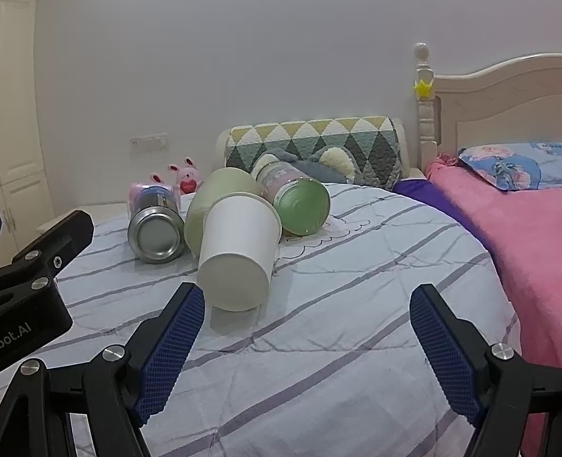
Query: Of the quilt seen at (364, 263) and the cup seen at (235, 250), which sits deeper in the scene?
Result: the quilt
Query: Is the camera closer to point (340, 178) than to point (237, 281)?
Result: nope
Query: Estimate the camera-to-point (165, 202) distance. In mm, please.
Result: 336 mm
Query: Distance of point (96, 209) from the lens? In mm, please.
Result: 1578 mm
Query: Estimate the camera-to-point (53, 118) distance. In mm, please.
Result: 1536 mm
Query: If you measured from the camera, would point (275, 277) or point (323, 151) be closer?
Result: point (275, 277)
